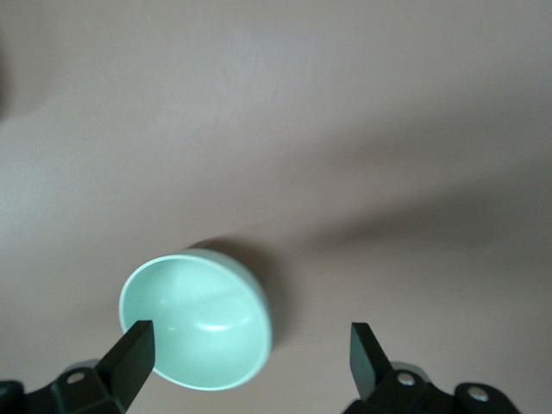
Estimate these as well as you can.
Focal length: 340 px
How much distance separates the camera from the surface at (334, 27)?
Answer:
Roughly 24.6cm
Farther one, the surface at (61, 79) or the surface at (51, 246)?
Answer:
The surface at (51, 246)
Please report the distance between the lens and the surface at (261, 282).
Answer:
Roughly 31.8cm
I need the actual distance from the surface at (61, 79) to the surface at (51, 246), not the on-screen one.
Answer:
Roughly 17.1cm
what is distance of the surface at (116, 222) to the camera
Answer:
Roughly 32.8cm
Can you tell me which is farther away, the surface at (407, 154) or the surface at (27, 188)?
Answer:
The surface at (27, 188)
Measure the surface at (334, 27) to the surface at (407, 154), straight line.
Answer:
Roughly 11.2cm
